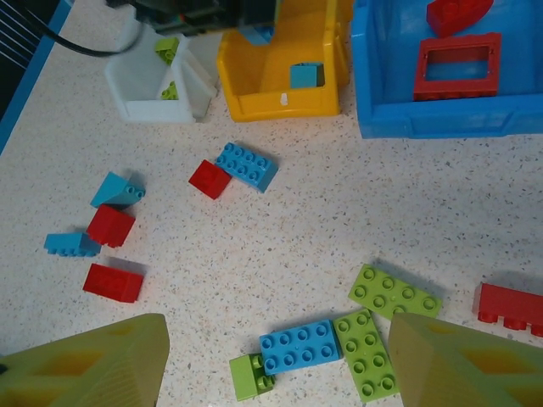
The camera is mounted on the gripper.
Q: Measuring each object's horizontal distance from the right edge of the image, which is closer, the red cube at (209, 178) or the red lego at (117, 284)?
A: The red cube.
Q: Copying the photo's arrangement of the red lego at (117, 284) and the red cube at (209, 178) onto a shelf, which side would the red cube at (209, 178) occupy, left or right?
A: Right.
